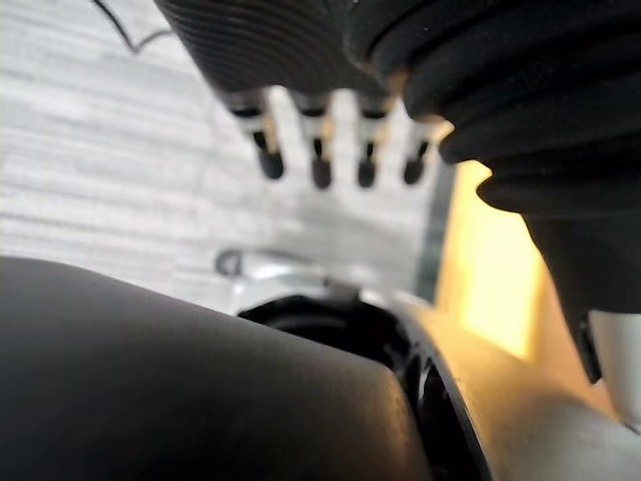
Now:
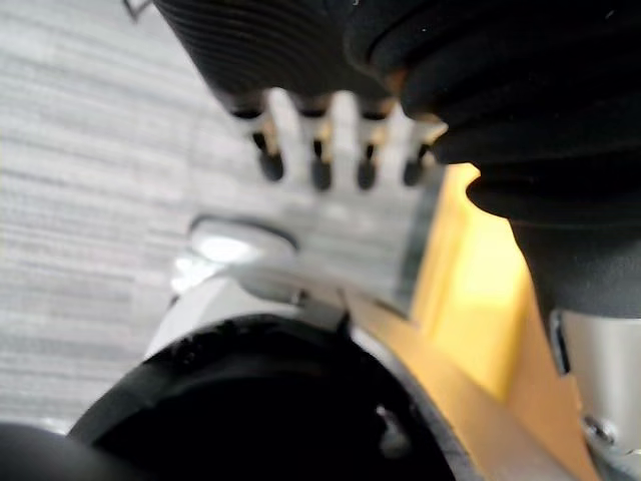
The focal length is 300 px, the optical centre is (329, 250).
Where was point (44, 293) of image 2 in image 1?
hidden
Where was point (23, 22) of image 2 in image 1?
[58, 85]
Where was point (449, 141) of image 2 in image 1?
on the gripper
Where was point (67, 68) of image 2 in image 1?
[100, 125]
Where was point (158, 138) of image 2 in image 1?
[184, 182]
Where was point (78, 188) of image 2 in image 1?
[111, 232]
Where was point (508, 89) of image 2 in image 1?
on the gripper
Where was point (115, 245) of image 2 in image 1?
[145, 283]
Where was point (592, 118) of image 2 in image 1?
on the gripper
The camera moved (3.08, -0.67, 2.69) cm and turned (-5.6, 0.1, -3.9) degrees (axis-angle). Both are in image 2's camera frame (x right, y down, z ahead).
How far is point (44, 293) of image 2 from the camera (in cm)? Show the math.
Same point in image 1: hidden, so can't triangulate
Estimated depth ≈ 47.6 cm
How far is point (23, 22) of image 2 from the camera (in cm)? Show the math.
Same point in image 1: (58, 85)
Lens distortion: too large to triangulate
Estimated depth ≈ 42.6 cm
